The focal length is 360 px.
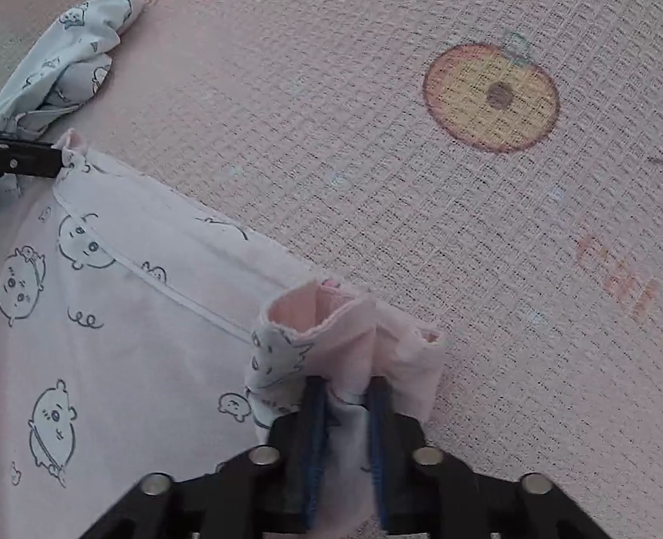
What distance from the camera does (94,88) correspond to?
0.221 m

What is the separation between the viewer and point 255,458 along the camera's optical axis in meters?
0.072

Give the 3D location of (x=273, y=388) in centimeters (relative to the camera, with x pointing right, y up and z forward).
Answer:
(-1.7, -3.4, 10.0)

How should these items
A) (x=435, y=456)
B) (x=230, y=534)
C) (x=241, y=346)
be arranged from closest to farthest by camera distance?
(x=230, y=534) → (x=435, y=456) → (x=241, y=346)

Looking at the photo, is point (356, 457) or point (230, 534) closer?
point (230, 534)

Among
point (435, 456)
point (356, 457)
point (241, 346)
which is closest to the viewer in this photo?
point (435, 456)

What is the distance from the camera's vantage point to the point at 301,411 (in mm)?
89

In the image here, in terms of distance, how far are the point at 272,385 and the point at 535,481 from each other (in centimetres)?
7.5

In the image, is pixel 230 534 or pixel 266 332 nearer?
pixel 230 534

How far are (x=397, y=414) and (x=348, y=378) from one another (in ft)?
0.066

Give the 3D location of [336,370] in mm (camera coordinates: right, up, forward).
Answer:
(1, -29, 103)

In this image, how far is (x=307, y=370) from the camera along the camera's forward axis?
100 mm

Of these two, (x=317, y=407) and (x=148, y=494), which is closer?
(x=148, y=494)

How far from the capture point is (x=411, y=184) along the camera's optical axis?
14.5cm

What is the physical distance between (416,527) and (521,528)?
0.022 meters

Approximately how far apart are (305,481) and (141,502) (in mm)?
36

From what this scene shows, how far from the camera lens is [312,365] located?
10.0 centimetres

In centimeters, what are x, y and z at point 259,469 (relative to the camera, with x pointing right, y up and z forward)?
(-1.6, -4.3, 6.8)

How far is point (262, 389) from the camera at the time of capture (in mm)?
100

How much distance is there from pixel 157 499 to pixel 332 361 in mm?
62

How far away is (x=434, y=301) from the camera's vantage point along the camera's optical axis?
12.6 centimetres

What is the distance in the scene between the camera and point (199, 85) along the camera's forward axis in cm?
19.2
